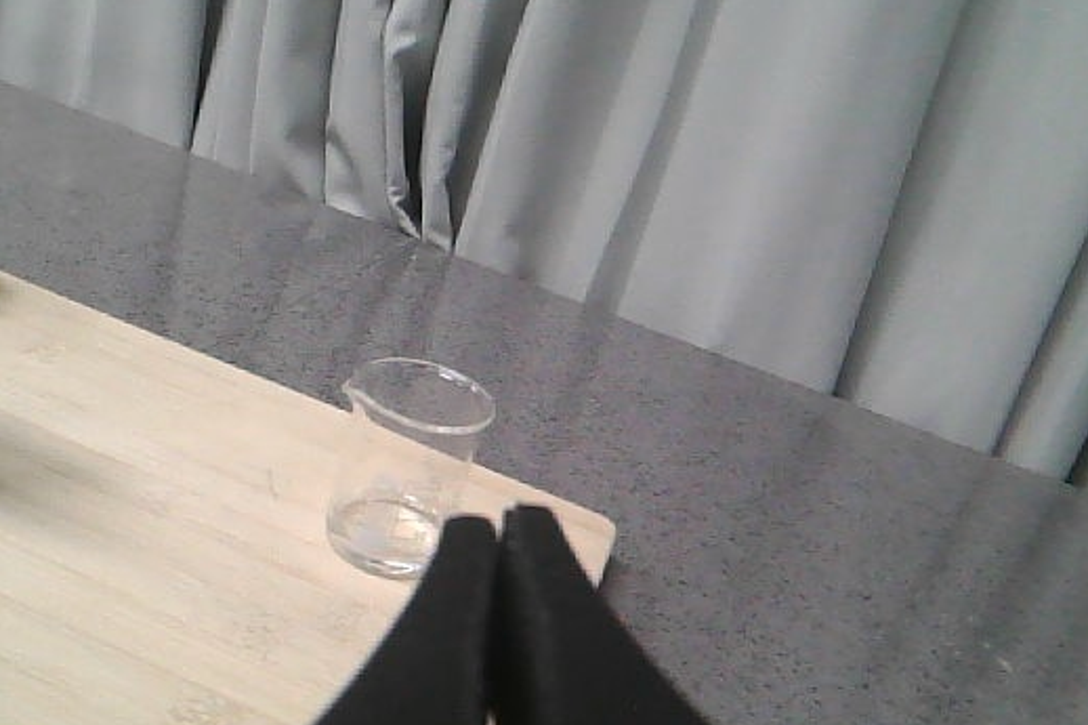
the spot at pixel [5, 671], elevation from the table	20 millimeters
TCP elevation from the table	165 millimeters
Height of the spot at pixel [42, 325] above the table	20 millimeters
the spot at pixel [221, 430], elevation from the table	19 millimeters
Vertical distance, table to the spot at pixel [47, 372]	19 millimeters
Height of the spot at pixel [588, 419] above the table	0 millimeters
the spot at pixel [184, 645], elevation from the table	20 millimeters
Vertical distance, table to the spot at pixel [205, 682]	20 millimeters
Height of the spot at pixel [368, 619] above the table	18 millimeters
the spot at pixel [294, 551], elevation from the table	18 millimeters
